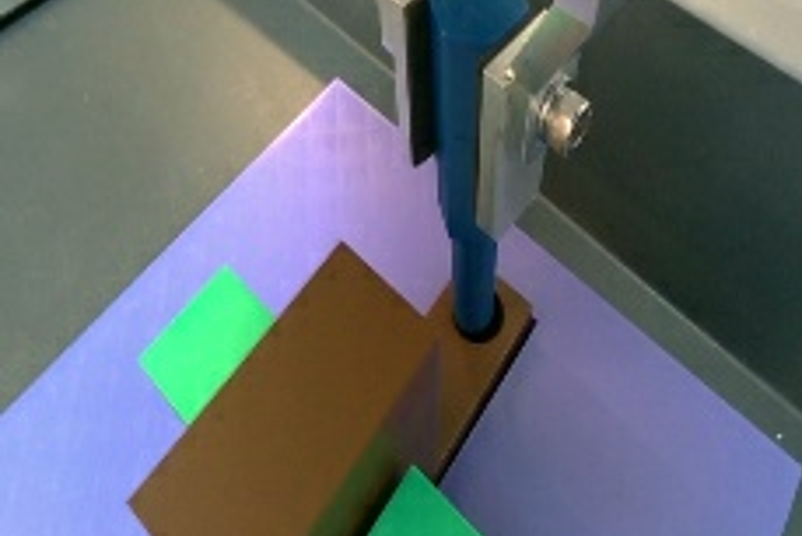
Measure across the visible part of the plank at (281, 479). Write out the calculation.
Physical size ≈ 4.2 cm
Endpoints: (190, 424), (363, 530)
Apparent size = √((363 − 190)² + (530 − 424)²) = 203 px
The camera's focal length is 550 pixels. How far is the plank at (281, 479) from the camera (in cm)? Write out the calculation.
Distance = focal length × physical size ÷ apparent size = 550 × 4.2 ÷ 203 = 11.4 cm
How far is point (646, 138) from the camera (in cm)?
25.9
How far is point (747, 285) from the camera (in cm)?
25.3
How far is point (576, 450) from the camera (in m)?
0.192
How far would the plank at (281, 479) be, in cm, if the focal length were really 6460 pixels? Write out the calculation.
Distance = focal length × physical size ÷ apparent size = 6460 × 4.2 ÷ 203 = 133.7 cm
